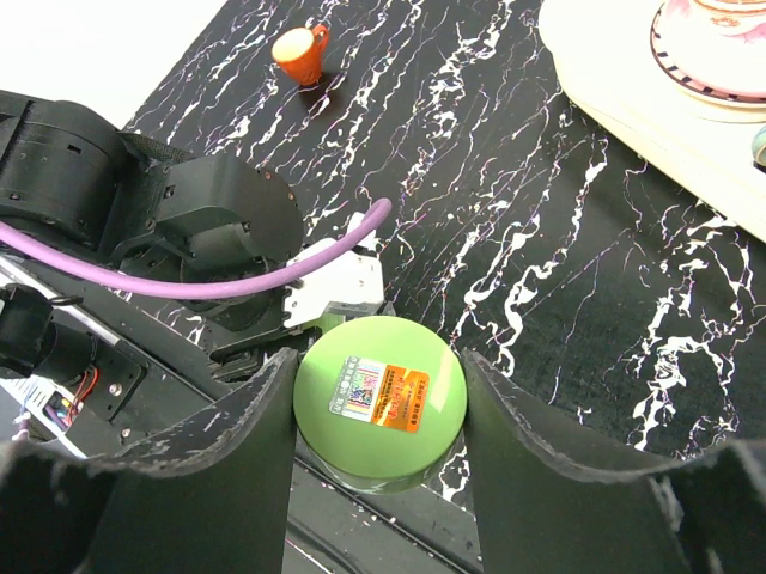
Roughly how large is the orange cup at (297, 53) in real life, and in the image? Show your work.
Physical size: about 6.7 cm
Endpoints: (293, 78), (303, 27)
Size in pixels = sqrt((303 - 293)^2 + (78 - 27)^2) = 52 px
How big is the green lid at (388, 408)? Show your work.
Physical size: about 4.8 cm
Endpoints: (319, 339), (440, 460)
Size in pixels = sqrt((440 - 319)^2 + (460 - 339)^2) = 171 px
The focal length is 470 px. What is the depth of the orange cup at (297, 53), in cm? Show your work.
Depth = focal length * physical size / size in pixels = 470 * 6.7 / 52 = 60.6 cm
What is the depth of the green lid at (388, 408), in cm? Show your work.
Depth = focal length * physical size / size in pixels = 470 * 4.8 / 171 = 13.2 cm
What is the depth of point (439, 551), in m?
0.385
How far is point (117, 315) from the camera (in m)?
0.597
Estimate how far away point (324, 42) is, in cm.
65.1
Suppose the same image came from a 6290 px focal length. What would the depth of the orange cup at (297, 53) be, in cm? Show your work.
Depth = focal length * physical size / size in pixels = 6290 * 6.7 / 52 = 810.4 cm
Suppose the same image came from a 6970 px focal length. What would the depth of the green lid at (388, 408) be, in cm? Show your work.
Depth = focal length * physical size / size in pixels = 6970 * 4.8 / 171 = 195.6 cm
